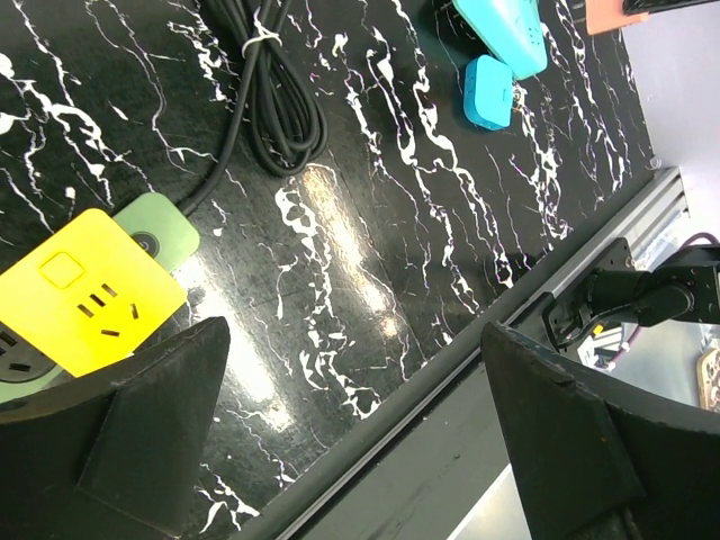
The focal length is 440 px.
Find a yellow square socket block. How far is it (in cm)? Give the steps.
Position in the image: (88, 295)
Edge pixels: (36, 248), (135, 348)
Span in the image = sqrt((135 - 36)^2 + (348 - 248)^2) = 141 px
Real span: about 5.8 cm
Depth = focal length * real span / span in the image = 440 * 5.8 / 141 = 18.1 cm
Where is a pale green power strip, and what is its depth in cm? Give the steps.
Position in the image: (151, 218)
Edge pixels: (133, 201), (189, 257)
Span in the image = sqrt((189 - 133)^2 + (257 - 201)^2) = 79 px
Real span: about 4.5 cm
Depth = focal length * real span / span in the image = 440 * 4.5 / 79 = 25.1 cm
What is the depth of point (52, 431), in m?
0.064
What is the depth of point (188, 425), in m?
0.114
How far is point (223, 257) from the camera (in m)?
0.312
